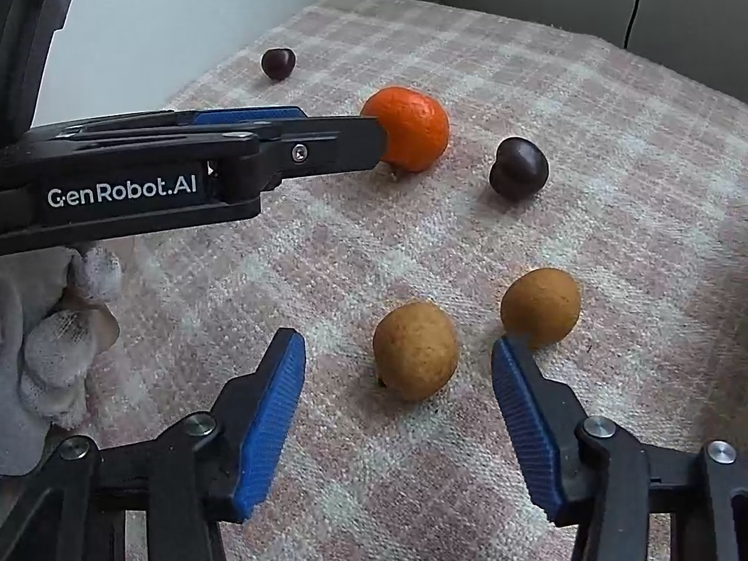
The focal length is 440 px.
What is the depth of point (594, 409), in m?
0.120
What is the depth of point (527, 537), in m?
0.099
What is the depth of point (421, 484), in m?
0.116
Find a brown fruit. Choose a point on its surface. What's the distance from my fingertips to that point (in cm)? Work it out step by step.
Where the fingertips would meet: pixel (397, 351), depth ≈ 12.9 cm
Brown fruit: pixel (415, 348), depth ≈ 12.4 cm
Ahead = object depth - fingertip depth = 12.4 - 12.9 = -0.5 cm
Right of the fingertips ≈ 0.5 cm
Down from the fingertips ≈ -0.2 cm
Total distance = sqrt(ahead^2 + right^2 + down^2) = sqrt((-0.5)^2 + 0.5^2 + (-0.2)^2) = 0.7 cm
